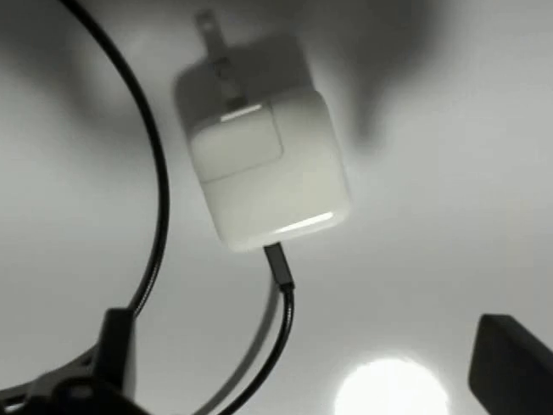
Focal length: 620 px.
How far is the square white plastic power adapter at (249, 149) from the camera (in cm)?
20.2
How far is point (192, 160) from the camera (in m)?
0.214
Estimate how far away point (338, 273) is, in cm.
24.3
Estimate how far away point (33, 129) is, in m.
0.232
